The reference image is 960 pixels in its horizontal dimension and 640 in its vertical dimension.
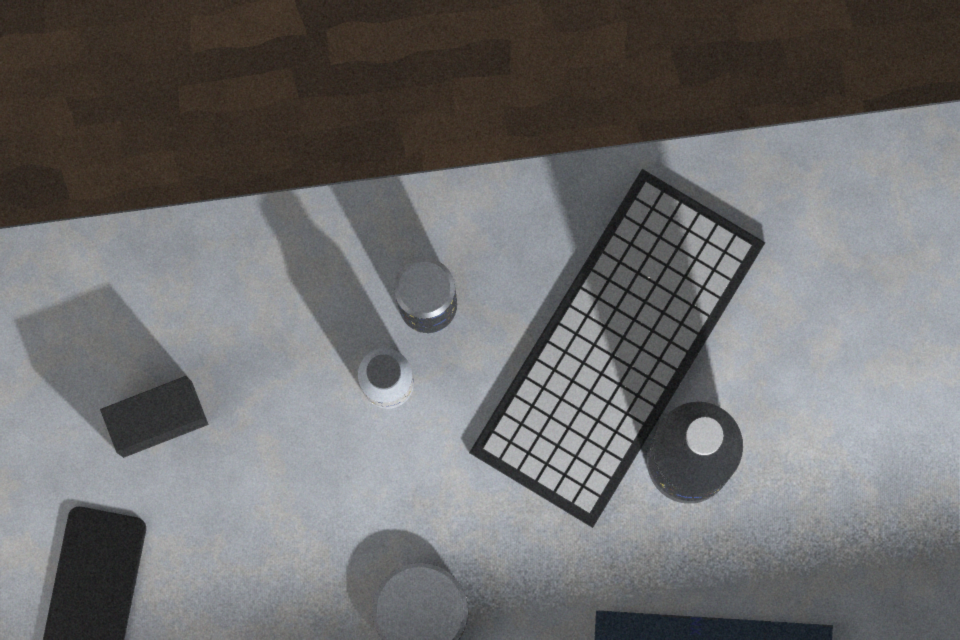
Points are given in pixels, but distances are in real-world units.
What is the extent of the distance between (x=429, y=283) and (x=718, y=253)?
286 mm

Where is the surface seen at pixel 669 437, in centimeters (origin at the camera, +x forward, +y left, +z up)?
(329.1, -16.0, -9.9)

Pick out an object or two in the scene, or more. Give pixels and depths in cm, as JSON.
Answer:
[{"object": "bottle", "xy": [694, 452], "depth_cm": 322.7}, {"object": "can", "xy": [426, 295], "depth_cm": 338.6}]

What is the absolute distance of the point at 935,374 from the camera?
3509 millimetres

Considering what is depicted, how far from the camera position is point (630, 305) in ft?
11.49

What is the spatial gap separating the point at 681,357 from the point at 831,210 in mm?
193

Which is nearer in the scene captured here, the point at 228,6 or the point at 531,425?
the point at 531,425

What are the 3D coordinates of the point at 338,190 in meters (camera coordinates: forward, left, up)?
(3.532, 0.128, 0.117)

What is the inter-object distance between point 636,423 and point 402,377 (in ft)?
0.73

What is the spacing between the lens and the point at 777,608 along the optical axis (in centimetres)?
348.7

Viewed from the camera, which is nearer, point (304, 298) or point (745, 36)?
point (304, 298)

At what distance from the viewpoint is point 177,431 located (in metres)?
3.46

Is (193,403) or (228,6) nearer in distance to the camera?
(193,403)

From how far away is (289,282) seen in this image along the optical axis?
3.52 meters

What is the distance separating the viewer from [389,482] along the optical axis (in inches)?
137.91

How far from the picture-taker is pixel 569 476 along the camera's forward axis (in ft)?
11.44

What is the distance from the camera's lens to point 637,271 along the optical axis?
3507 millimetres

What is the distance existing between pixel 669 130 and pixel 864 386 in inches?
38.88
